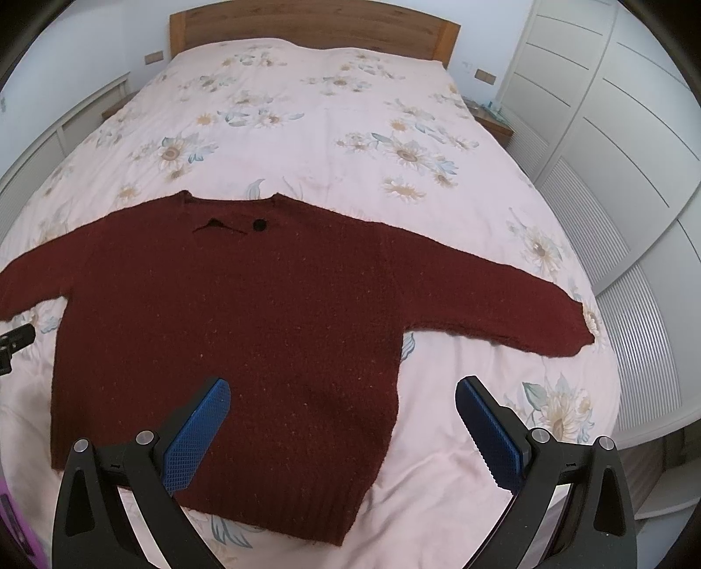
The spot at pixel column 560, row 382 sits 328 millimeters from the camera.
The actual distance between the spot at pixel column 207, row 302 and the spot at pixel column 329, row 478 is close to 242 millimeters.
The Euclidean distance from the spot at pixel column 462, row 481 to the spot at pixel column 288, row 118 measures 842 millimeters.
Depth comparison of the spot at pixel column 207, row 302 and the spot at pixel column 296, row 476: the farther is the spot at pixel column 207, row 302.
